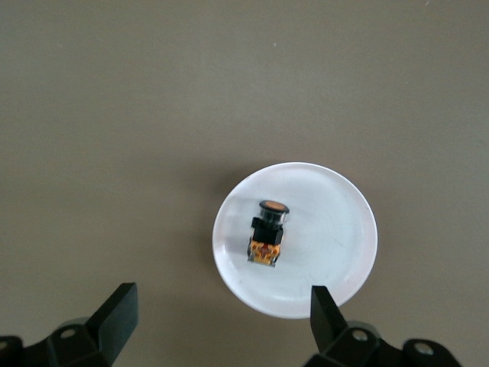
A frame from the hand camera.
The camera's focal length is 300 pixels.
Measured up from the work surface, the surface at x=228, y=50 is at 0 millimeters.
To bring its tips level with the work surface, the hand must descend 188 millimeters.
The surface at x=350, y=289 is 17 millimeters above the work surface.
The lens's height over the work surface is 339 millimeters.
